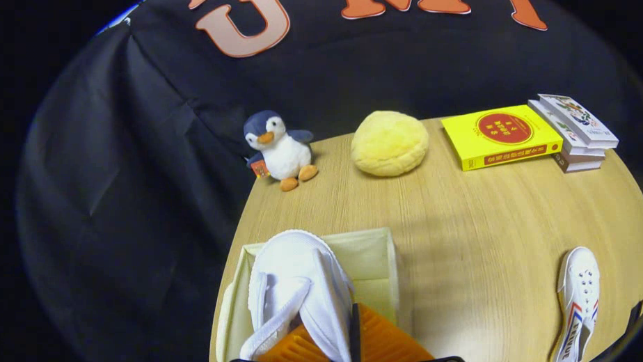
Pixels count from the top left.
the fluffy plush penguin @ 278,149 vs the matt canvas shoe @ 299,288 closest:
the matt canvas shoe
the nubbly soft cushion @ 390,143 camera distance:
419 mm
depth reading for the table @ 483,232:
304 mm
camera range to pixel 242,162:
996 mm
